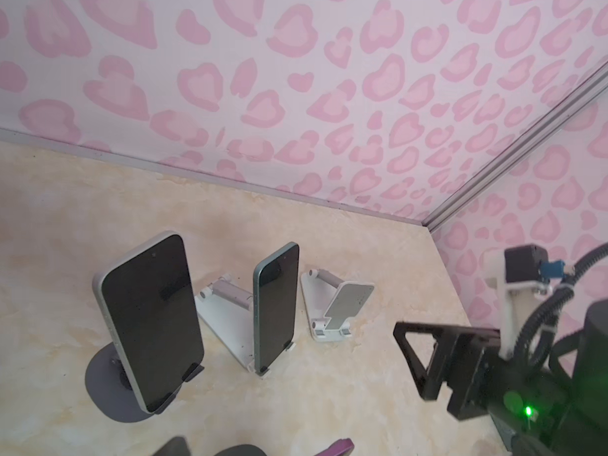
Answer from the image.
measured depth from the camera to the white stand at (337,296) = 46.5 centimetres
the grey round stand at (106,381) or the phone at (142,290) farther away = the grey round stand
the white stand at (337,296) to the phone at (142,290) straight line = 25.9 centimetres
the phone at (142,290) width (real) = 7.1 centimetres
